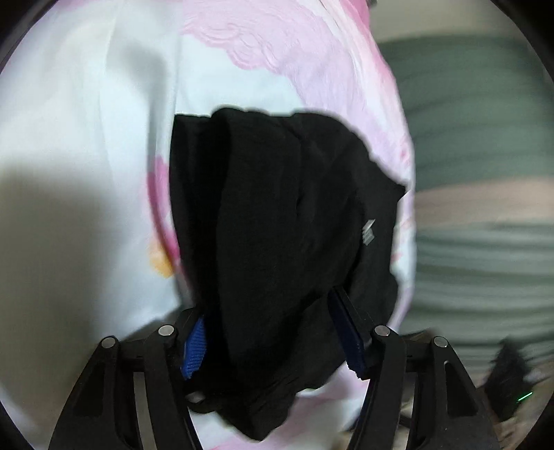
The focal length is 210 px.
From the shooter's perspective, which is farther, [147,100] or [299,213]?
[299,213]

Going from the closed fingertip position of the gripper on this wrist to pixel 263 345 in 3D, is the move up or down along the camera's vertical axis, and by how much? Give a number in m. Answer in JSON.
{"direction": "down", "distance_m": 0.025}

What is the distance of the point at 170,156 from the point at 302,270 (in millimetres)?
97

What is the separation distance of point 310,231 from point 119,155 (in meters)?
0.113

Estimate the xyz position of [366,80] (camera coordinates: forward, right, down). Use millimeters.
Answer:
(325, 194, -322)

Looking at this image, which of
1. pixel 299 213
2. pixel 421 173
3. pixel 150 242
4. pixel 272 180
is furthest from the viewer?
pixel 421 173

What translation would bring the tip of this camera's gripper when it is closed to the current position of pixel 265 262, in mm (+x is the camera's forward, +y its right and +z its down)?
(-27, -3, -21)

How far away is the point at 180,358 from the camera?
0.067 metres

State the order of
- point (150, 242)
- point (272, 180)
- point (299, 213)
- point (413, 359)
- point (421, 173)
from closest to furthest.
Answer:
point (413, 359) < point (150, 242) < point (272, 180) < point (299, 213) < point (421, 173)

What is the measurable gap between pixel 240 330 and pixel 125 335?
5.7 centimetres

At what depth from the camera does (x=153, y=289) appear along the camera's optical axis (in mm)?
82

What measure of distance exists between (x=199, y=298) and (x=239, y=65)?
14.3 cm

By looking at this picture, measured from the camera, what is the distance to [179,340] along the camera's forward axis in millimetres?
72

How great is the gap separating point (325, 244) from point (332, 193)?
0.038m

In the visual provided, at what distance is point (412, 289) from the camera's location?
141.3 centimetres

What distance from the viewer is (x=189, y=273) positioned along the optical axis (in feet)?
0.316

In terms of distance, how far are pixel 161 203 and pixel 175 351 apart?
0.205 ft

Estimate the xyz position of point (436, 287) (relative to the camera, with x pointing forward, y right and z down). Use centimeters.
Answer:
(127.2, 128.5, 40.8)

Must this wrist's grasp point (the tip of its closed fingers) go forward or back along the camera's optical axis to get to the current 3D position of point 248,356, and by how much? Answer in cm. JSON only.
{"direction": "back", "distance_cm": 3.0}

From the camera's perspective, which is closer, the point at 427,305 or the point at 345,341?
the point at 345,341

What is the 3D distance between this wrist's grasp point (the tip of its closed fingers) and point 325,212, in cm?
6.4

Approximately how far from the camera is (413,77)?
1.096 metres

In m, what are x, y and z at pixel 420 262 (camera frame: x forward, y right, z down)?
(1.368, 1.157, 0.215)

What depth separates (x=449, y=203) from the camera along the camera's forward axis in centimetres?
114.4

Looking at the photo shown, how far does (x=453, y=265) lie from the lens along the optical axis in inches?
46.34

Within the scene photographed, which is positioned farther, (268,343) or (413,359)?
(268,343)

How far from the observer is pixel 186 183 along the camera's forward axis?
0.305 ft
